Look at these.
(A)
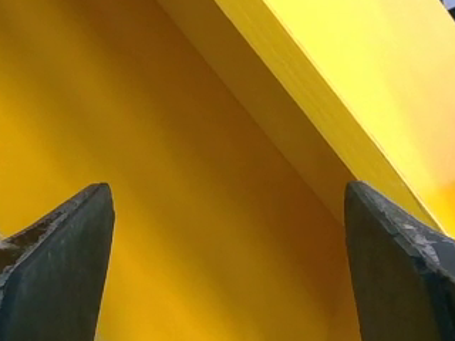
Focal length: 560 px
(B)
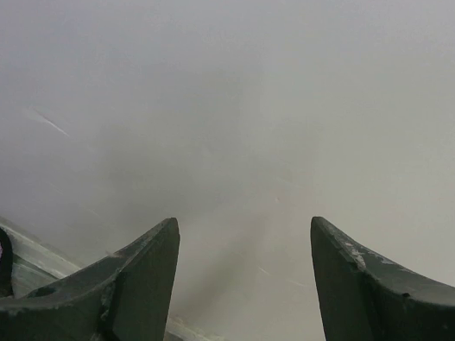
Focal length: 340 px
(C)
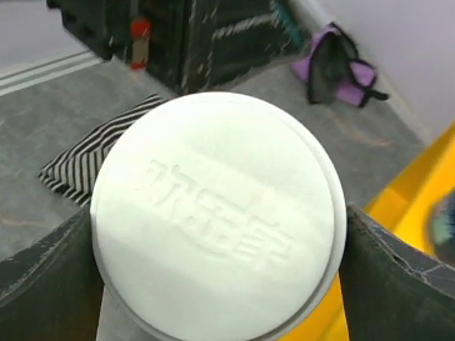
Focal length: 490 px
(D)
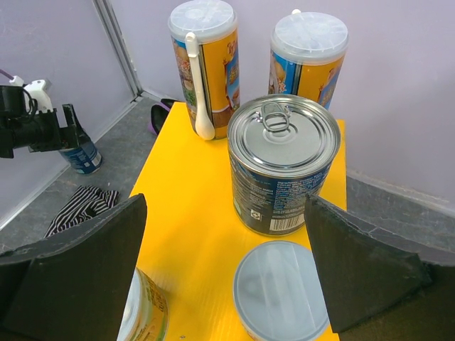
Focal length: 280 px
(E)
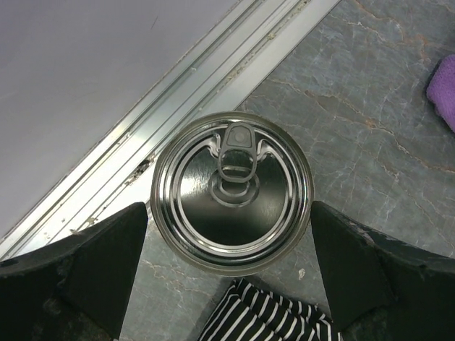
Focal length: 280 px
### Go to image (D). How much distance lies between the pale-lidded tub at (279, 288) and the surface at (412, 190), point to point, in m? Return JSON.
{"result_m": 0.635}

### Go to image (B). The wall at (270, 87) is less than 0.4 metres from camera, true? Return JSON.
{"result": true}

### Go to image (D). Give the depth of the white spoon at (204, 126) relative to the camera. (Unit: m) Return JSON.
{"result_m": 0.325}

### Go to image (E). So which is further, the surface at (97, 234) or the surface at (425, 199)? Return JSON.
{"result": "surface at (425, 199)"}

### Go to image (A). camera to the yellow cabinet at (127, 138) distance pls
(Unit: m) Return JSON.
{"result_m": 0.318}

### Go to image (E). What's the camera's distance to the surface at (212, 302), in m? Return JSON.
{"result_m": 0.252}

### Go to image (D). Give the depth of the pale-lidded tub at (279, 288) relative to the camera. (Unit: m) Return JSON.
{"result_m": 0.187}

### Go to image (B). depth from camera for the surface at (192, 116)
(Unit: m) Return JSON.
{"result_m": 0.174}

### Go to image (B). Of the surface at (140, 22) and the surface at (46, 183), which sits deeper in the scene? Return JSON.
{"result": "surface at (46, 183)"}

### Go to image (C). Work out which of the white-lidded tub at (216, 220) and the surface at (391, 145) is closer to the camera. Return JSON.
{"result": "white-lidded tub at (216, 220)"}

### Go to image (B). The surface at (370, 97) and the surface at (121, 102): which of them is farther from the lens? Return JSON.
{"result": "surface at (121, 102)"}

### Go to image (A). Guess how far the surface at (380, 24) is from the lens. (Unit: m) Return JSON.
{"result_m": 0.221}

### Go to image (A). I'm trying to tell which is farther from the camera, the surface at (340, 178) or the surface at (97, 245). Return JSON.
{"result": "surface at (340, 178)"}

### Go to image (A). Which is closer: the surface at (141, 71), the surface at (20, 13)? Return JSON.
{"result": "surface at (20, 13)"}

